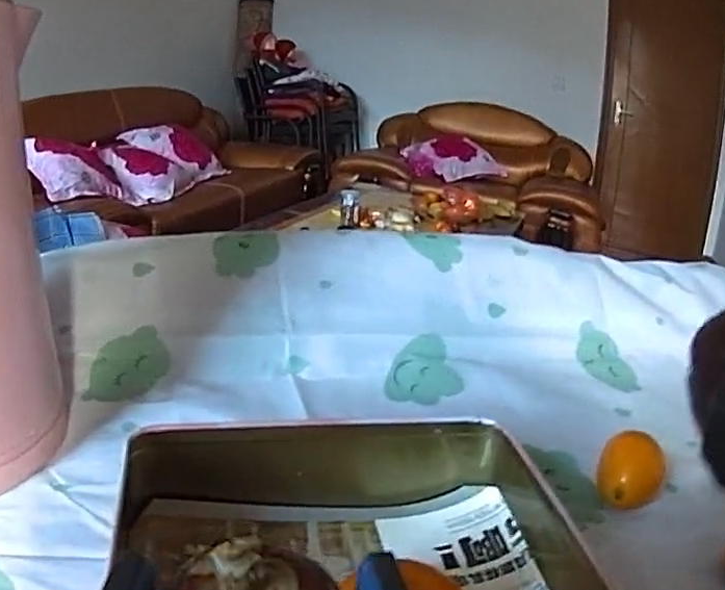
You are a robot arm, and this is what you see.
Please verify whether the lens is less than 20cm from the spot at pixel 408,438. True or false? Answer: False.
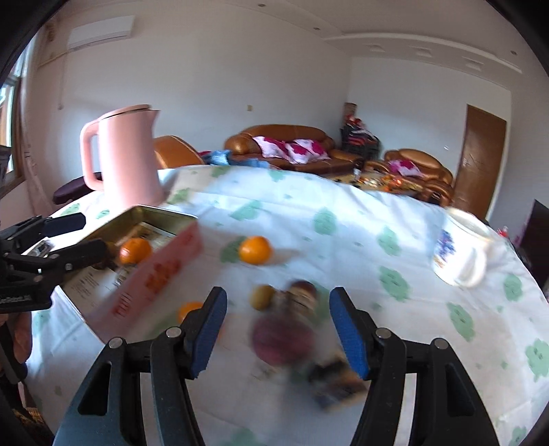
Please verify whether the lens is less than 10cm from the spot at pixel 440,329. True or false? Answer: False.
